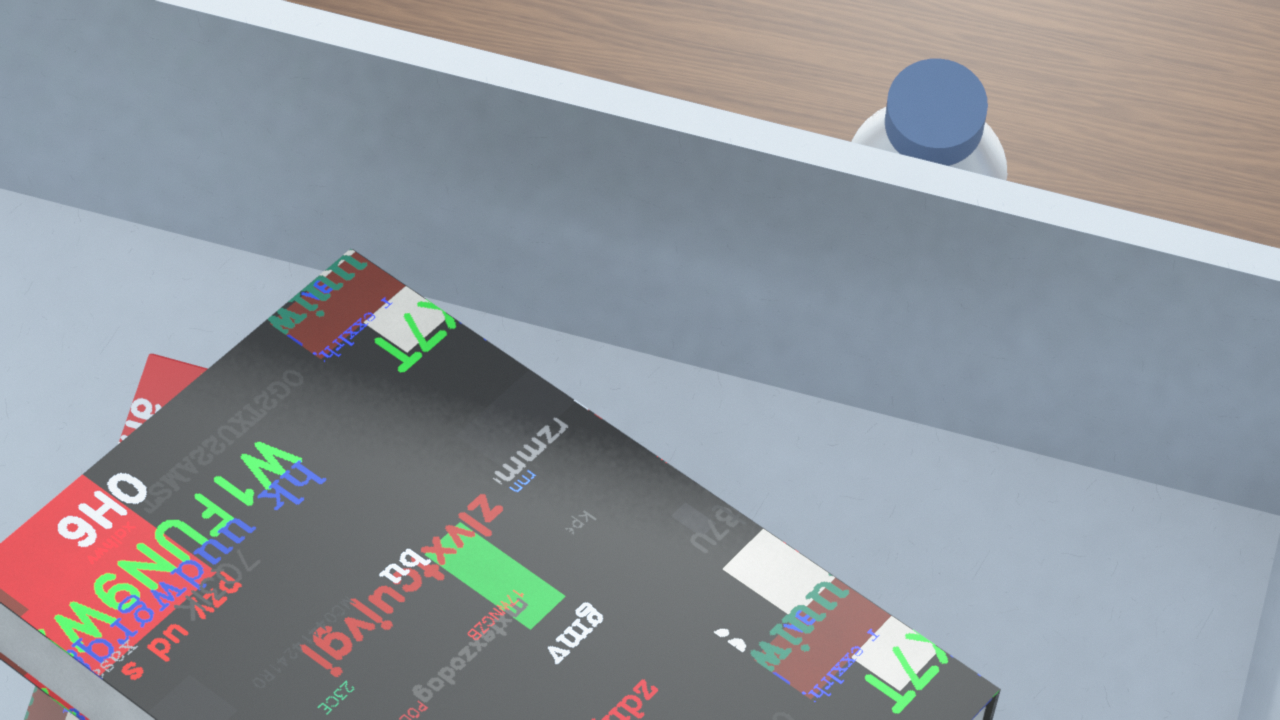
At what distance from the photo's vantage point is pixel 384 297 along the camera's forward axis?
118.4 cm

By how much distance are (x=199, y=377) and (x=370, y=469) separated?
2.35 inches

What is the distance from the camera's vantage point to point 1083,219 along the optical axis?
44.95 inches

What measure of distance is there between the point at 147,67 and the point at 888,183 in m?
0.23

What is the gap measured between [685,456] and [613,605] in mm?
178

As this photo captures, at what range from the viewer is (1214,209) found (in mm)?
2293

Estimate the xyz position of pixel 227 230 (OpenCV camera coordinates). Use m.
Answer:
(-0.136, -0.043, 1.309)

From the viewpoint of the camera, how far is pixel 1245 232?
2288 millimetres

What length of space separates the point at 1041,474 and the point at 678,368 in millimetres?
124

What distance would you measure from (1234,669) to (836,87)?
1093 mm

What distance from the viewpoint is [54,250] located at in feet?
4.33

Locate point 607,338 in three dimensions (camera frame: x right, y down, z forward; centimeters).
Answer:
(-1.1, -0.7, 130.4)

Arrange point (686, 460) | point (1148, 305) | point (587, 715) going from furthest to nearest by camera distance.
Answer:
point (686, 460)
point (1148, 305)
point (587, 715)

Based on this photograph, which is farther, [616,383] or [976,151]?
[616,383]

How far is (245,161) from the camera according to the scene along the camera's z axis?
1.25 m

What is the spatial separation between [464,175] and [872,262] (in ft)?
0.42

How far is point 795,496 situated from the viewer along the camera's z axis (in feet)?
4.22

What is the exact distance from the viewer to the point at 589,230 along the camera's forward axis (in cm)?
123.1

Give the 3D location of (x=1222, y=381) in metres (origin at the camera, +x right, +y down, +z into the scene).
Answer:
(0.177, 0.007, 1.205)

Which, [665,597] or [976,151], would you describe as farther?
[976,151]

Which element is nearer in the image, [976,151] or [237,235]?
[976,151]

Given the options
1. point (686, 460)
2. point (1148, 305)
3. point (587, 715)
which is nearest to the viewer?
point (587, 715)

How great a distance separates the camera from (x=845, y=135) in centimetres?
231.1
